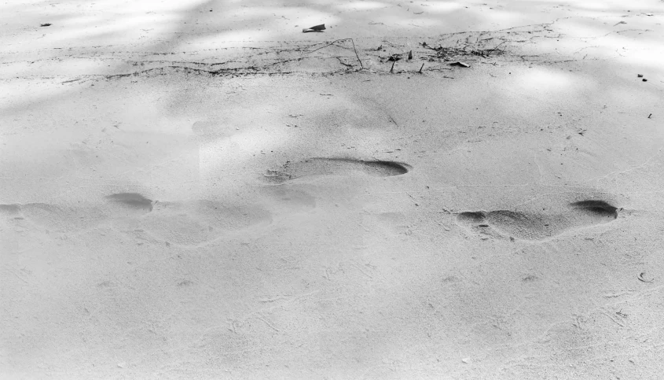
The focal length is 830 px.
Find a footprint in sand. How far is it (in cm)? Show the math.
Pixel: (540, 220)
Opposite edges: (460, 223), (617, 214)
Size in the image = √((617 − 460)² + (223 − 214)²) = 157 px
True size ≈ 25.5 cm
Distance = focal length × true size / size in the image = 830 × 25.5 / 157 = 134.8 cm
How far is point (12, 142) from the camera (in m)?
1.51
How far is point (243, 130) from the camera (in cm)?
154.3
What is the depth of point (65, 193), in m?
1.39
